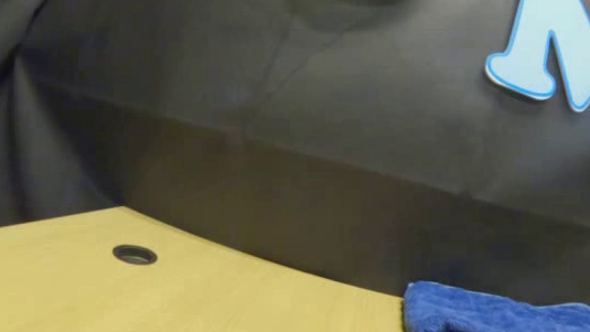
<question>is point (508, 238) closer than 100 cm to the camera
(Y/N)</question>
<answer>Y</answer>
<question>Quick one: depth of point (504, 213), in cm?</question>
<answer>Approximately 44.3 cm.</answer>
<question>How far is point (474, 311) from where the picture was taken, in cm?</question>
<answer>38.5 cm, roughly.</answer>
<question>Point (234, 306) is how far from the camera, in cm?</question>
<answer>34.4 cm or so.</answer>
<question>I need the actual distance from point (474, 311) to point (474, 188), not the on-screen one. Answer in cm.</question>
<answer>roughly 20.1 cm</answer>
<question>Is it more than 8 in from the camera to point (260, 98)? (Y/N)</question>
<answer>Y</answer>
